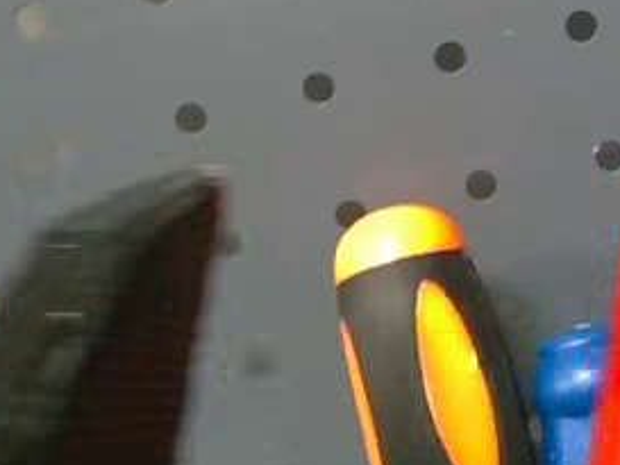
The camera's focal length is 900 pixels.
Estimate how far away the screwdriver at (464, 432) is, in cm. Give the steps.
Physical size ≈ 2.9 cm
Edges: (369, 455), (524, 419)
Size in the image = √((524 - 369)² + (455 - 419)²) = 159 px
Distance = focal length · physical size / size in the image = 900 · 2.9 / 159 = 16.4 cm
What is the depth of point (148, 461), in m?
0.077
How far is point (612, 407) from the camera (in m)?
0.131
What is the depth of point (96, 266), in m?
0.075
